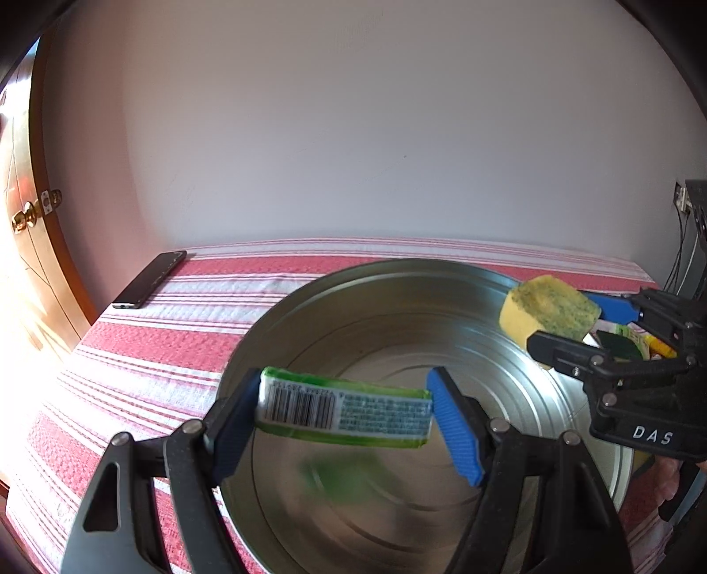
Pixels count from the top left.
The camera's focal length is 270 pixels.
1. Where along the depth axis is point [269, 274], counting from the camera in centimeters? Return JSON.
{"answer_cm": 34.5}
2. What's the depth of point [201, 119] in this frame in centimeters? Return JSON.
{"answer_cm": 32.0}
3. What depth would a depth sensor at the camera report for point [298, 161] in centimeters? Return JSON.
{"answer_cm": 37.2}
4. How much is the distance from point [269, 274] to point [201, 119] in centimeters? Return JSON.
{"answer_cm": 29.7}
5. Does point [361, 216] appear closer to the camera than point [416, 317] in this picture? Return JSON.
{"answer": false}
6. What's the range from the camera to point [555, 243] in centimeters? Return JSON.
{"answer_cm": 41.7}
